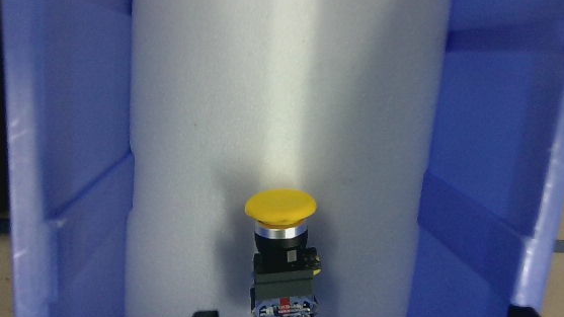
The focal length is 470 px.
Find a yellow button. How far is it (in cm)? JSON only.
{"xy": [285, 208], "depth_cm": 25.5}
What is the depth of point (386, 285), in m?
0.303
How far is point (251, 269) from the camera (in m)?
0.285
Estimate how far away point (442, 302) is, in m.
0.265
